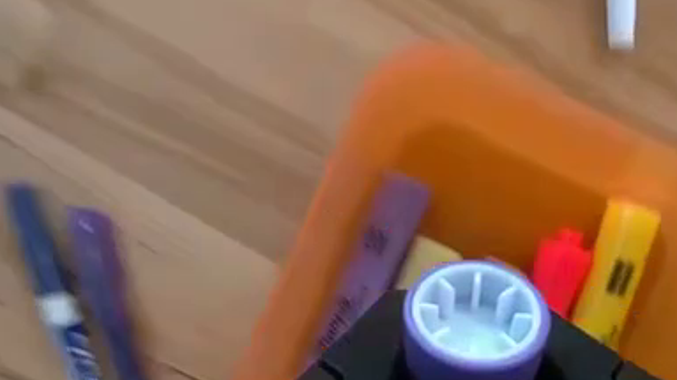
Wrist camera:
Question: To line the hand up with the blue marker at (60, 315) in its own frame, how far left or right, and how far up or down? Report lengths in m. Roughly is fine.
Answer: 0.14 m to the left, 0.06 m down.

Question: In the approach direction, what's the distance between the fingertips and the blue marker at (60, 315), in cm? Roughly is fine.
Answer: ~9 cm.

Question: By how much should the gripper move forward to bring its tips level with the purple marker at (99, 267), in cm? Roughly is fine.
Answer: ~11 cm.

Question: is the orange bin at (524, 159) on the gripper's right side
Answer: Yes.

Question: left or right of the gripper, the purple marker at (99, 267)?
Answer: Left.

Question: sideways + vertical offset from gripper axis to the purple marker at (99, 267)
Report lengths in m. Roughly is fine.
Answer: 0.13 m to the left, 0.04 m down.

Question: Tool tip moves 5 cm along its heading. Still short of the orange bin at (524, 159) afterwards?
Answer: Yes.

